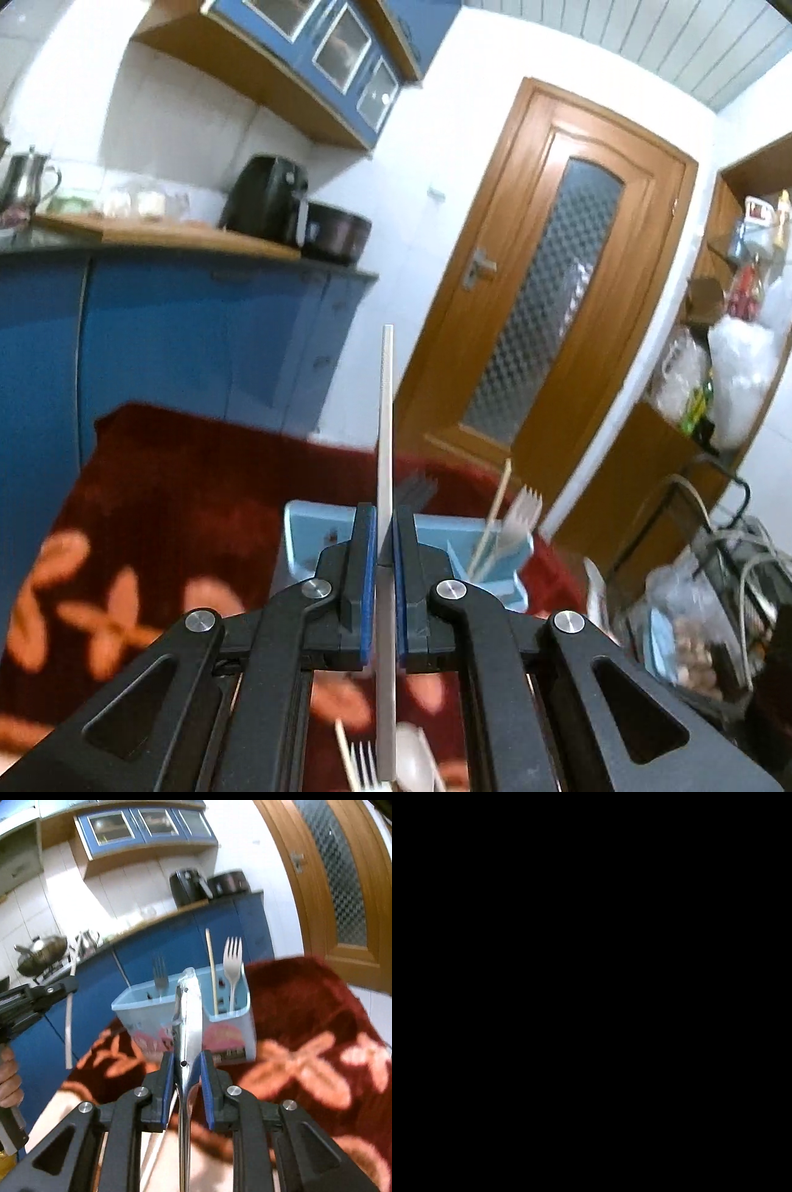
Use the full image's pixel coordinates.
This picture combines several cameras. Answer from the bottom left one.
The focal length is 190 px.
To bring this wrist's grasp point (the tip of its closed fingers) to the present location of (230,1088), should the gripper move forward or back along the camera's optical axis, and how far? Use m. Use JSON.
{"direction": "back", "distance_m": 0.048}

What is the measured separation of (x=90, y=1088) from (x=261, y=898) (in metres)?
1.606

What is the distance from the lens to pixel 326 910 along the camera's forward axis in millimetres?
973

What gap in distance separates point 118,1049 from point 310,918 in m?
1.447

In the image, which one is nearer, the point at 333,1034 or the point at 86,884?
the point at 333,1034

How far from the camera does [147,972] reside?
2.687ft

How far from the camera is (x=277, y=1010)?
0.294 m

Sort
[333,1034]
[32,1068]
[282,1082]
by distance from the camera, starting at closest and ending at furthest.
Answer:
[282,1082] → [333,1034] → [32,1068]

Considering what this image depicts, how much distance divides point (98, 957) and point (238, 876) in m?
1.160

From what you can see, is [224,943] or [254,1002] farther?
[224,943]

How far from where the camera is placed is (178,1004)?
139mm

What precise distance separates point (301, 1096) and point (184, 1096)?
0.140 meters

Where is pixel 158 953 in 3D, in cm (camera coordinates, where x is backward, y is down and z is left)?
(-83.9, -20.1, 17.3)

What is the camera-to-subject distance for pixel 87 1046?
2.223ft

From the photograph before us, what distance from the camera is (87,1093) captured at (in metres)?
0.257

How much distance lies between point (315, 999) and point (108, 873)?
141.9 centimetres

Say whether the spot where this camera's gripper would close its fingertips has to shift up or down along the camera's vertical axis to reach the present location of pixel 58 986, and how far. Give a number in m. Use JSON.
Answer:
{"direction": "up", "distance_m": 0.058}

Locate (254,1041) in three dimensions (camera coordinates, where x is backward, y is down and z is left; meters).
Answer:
(-0.235, 0.059, -0.080)

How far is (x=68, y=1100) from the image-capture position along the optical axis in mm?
250

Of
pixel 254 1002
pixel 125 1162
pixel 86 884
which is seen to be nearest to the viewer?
pixel 125 1162

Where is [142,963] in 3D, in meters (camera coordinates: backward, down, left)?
(-0.797, -0.149, 0.236)

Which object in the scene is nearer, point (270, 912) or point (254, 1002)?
point (254, 1002)

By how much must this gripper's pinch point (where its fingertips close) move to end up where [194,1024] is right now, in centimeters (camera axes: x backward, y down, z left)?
(-0.4, -2.5, -0.5)

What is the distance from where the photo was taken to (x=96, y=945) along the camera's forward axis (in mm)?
990

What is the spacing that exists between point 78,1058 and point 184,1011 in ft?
2.507

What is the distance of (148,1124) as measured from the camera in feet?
0.200

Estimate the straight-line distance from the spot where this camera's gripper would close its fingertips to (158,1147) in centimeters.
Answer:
12.8
